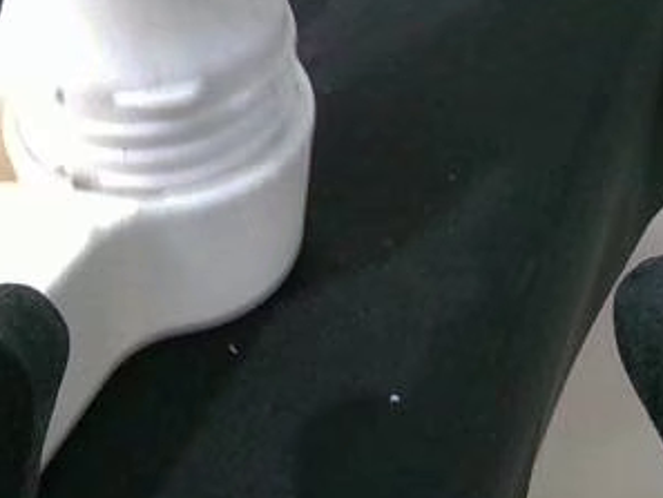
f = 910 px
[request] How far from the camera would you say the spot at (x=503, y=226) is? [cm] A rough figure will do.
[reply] ~26cm
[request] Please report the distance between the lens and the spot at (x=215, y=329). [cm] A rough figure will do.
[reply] ~23cm
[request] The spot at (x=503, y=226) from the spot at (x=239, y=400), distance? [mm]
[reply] ~95mm
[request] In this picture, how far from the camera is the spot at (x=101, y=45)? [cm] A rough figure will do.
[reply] ~18cm
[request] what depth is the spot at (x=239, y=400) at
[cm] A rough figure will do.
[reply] ~22cm
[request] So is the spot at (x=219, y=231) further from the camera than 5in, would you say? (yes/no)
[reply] Yes
